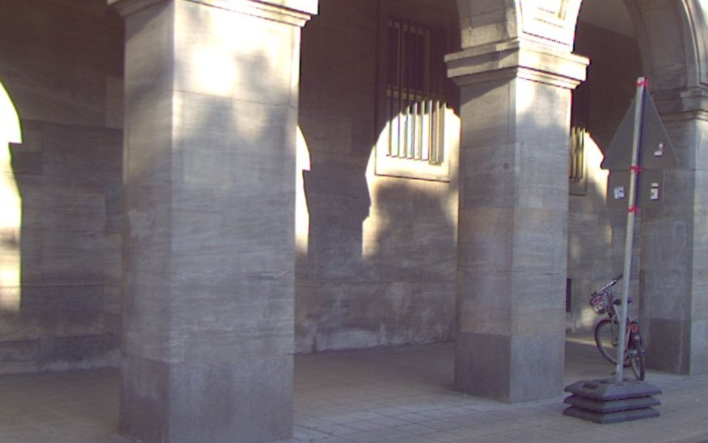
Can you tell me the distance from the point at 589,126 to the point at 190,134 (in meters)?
10.8

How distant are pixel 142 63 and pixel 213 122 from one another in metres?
0.68

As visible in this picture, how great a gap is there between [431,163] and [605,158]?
14.6ft

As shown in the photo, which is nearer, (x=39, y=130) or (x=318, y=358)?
(x=39, y=130)

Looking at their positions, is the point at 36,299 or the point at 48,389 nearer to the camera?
the point at 48,389

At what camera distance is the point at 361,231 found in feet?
39.1

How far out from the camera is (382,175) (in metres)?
12.1

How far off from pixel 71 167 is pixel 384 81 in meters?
4.75

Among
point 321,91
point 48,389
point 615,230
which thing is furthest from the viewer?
point 615,230

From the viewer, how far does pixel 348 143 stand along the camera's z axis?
461 inches

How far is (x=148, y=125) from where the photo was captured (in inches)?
244

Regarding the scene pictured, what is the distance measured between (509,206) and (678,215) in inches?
142

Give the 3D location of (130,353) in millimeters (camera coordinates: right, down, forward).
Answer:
(-1633, 933, 6304)

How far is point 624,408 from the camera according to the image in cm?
790

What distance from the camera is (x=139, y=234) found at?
627 centimetres

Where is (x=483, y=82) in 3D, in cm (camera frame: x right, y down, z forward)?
(127, -131, 887)

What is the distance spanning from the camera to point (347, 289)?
11.7 m

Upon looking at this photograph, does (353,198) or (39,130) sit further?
(353,198)

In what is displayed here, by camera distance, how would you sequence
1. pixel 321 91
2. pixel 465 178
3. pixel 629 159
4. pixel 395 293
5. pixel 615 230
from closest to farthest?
pixel 629 159, pixel 465 178, pixel 321 91, pixel 395 293, pixel 615 230

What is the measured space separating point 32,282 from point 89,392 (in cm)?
157

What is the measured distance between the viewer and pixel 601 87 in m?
15.8

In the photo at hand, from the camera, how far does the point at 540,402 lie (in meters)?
8.31

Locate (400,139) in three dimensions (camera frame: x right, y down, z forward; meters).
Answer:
(0.66, -1.13, 12.77)
